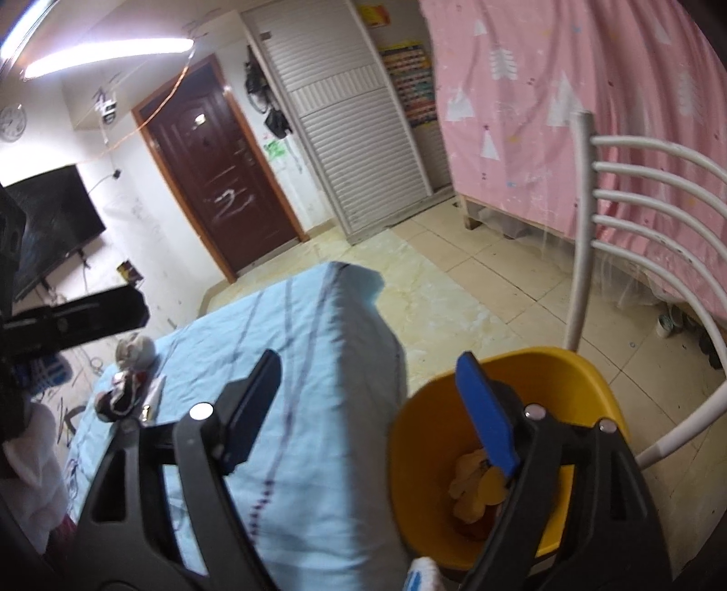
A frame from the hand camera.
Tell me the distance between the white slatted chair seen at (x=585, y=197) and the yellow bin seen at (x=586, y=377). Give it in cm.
My estimate is 22.9 centimeters.

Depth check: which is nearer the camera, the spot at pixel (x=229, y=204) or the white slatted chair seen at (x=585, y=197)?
The white slatted chair seen at (x=585, y=197) is nearer the lens.

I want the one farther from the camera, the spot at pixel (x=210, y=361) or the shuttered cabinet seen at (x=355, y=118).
the shuttered cabinet seen at (x=355, y=118)

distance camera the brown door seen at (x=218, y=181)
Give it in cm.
The depth is 213.4 centimeters.

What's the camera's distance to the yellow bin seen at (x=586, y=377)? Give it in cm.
Somewhere near 20.4 centimeters.

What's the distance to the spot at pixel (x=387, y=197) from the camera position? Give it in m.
Close to 2.031 meters.

